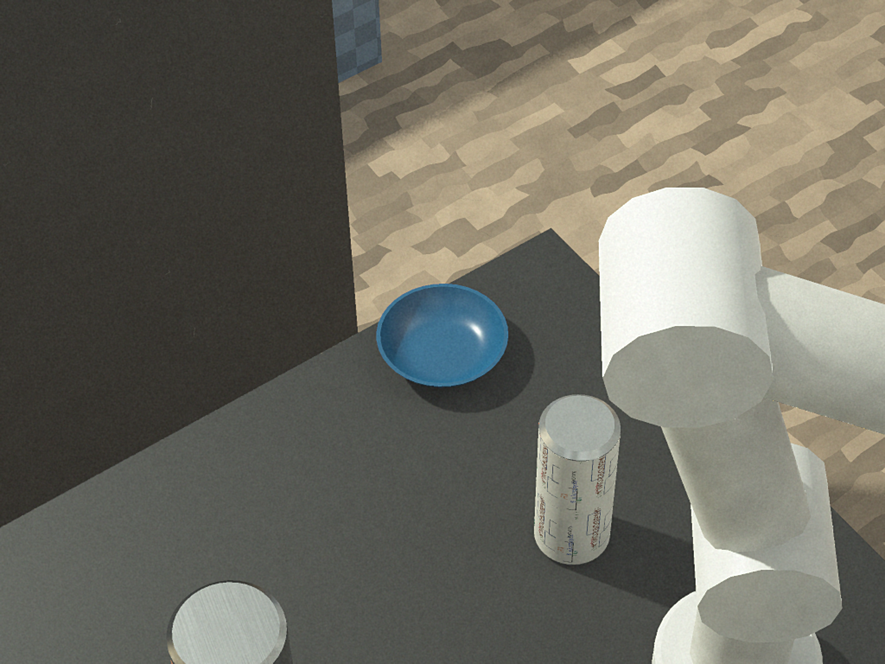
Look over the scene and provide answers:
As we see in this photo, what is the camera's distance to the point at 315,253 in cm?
191.4

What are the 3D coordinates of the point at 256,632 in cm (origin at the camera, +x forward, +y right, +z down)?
(113.9, -11.4, 18.4)

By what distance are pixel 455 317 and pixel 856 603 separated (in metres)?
0.371

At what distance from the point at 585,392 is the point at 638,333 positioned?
1.647ft

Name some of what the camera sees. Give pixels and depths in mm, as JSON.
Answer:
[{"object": "can", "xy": [576, 478], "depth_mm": 1208}]

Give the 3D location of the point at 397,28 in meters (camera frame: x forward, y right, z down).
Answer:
(2.779, -0.068, -0.452)

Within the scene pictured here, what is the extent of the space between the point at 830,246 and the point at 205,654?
1550 millimetres

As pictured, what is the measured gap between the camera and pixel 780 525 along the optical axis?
104.4 centimetres

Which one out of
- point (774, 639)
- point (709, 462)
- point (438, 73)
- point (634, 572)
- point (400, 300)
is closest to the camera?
point (709, 462)

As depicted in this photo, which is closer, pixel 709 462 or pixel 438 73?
pixel 709 462

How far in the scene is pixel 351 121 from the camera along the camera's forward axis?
8.720 feet

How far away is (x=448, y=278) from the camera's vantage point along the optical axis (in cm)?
246.9

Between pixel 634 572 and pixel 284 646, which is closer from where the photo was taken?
pixel 284 646

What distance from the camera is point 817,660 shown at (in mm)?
1206

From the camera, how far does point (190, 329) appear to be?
1.873 metres

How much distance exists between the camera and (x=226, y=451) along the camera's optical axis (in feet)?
4.460

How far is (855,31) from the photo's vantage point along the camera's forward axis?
2.762 m

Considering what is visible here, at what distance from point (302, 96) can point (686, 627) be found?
72.7 centimetres
